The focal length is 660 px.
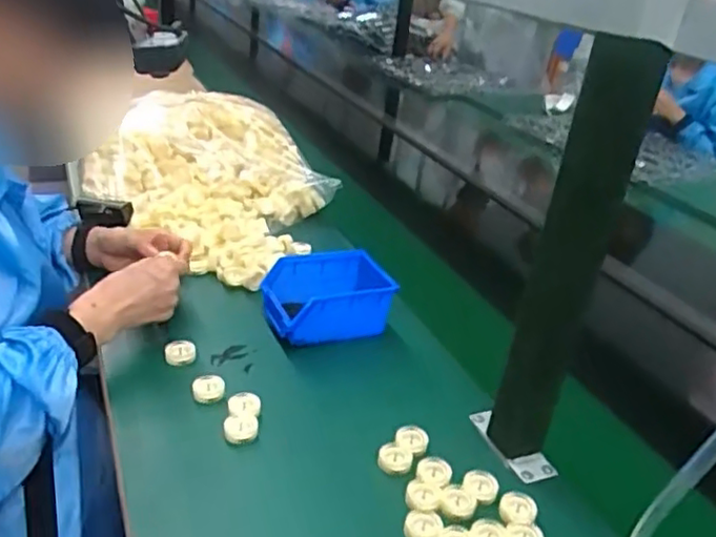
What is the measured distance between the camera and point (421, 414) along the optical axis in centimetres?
69.1

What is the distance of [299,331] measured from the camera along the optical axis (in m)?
0.766

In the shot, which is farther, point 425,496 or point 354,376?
point 354,376

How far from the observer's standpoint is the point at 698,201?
1634 mm

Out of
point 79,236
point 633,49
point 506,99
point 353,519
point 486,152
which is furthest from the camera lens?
point 486,152

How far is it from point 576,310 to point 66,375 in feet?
1.580

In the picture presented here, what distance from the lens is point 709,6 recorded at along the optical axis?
46.4 centimetres

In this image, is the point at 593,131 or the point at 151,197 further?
the point at 151,197

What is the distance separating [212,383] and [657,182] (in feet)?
4.437

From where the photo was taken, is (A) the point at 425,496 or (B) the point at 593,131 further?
(A) the point at 425,496

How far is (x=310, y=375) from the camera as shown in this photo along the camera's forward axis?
74.5cm

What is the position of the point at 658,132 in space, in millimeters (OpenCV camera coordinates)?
(934, -421, 2014)

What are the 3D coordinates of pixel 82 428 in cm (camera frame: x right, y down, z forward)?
(-33.5, 19.4, 80.7)

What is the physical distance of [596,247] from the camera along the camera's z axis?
578mm

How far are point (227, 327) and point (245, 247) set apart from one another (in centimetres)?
15.4

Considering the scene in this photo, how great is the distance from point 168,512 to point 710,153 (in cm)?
196.4

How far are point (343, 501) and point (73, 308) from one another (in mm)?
325

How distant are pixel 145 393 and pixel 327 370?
0.198m

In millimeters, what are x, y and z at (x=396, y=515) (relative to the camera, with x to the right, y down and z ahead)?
(34, 215, 572)

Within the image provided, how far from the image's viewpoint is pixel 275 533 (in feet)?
1.866

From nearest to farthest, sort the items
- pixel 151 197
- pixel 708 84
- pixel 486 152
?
pixel 151 197, pixel 708 84, pixel 486 152

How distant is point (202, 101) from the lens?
1.213 m

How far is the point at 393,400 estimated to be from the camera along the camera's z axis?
70.5 centimetres
